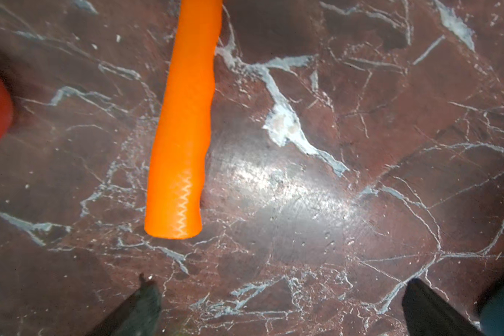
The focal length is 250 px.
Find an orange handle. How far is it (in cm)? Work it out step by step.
Pixel: (186, 100)
Endpoints: (167, 80), (214, 85)
Apparent size = √((214 − 167)² + (85 − 80)²) = 47 px
Real size ≈ 2.2 cm
Distance from the camera = focal length × real size ÷ apparent size = 250 × 2.2 ÷ 47 = 11.7 cm
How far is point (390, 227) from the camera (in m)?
0.198
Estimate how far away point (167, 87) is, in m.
0.124
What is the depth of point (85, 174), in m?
0.146
